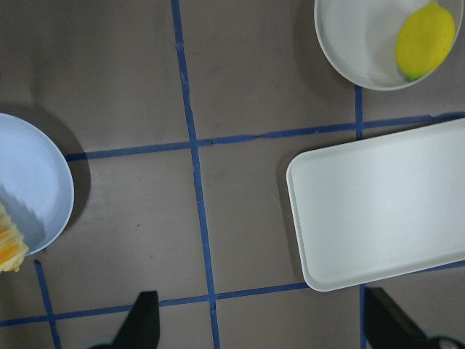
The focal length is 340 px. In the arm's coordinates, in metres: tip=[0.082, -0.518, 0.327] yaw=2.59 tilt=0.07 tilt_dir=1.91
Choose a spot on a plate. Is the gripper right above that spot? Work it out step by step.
Plate: at (36, 179)
Going straight down, the gripper lands at: (231, 184)
Offset right in the picture ≈ -0.271 m
Offset up in the picture ≈ 0.014 m
Picture right, in the arm's axes = (cos(yaw), sin(yaw)) = (cos(2.59), sin(2.59)) = (-0.852, 0.524)
Picture up, in the arm's axes = (-sin(yaw), cos(yaw)) = (-0.524, -0.852)
Move = offset right × picture right + offset up × picture up = -0.271 × (-0.852, 0.524) + 0.014 × (-0.524, -0.852) = (0.224, -0.154) m
New position = tip + move = (0.082, -0.518) + (0.224, -0.154) = (0.306, -0.672) m
Length of the move = √(0.224² + (-0.154)²) = 0.272 m
Lined up (within 0.02 m)? 0.272 ≥ 0.02, so no
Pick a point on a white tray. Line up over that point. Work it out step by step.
White tray: at (378, 203)
Going straight down, the gripper lands at: (231, 184)
Offset right in the picture ≈ 0.223 m
Offset up in the picture ≈ -0.036 m
Picture right, in the arm's axes = (cos(yaw), sin(yaw)) = (cos(2.59), sin(2.59)) = (-0.852, 0.524)
Picture up, in the arm's axes = (-sin(yaw), cos(yaw)) = (-0.524, -0.852)
Move = offset right × picture right + offset up × picture up = 0.223 × (-0.852, 0.524) + (-0.036) × (-0.524, -0.852) = (-0.171, 0.148) m
New position = tip + move = (0.082, -0.518) + (-0.171, 0.148) = (-0.089, -0.370) m
Length of the move = √((-0.171)² + 0.148²) = 0.226 m
Lined up already (within 0.02 m)? 0.226 ≥ 0.02, so no
